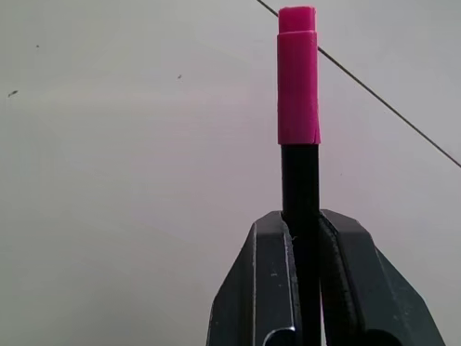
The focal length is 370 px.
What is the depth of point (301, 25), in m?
0.085
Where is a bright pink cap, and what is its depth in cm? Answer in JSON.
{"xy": [296, 77], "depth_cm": 8.6}
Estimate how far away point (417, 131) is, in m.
0.192
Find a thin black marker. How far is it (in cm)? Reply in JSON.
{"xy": [298, 179], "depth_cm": 8.8}
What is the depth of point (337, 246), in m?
0.074
